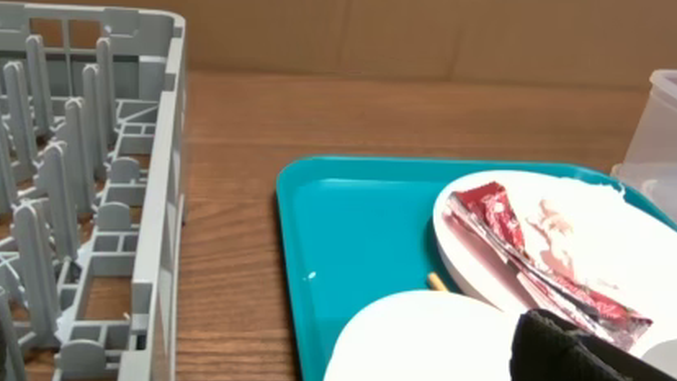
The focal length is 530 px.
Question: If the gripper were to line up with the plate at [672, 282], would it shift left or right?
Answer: Easy: right.

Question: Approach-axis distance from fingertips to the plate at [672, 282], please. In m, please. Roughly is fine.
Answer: About 0.20 m.

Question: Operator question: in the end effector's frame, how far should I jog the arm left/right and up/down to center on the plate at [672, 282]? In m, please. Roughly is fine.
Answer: Move 0.28 m to the right and 0.17 m down.

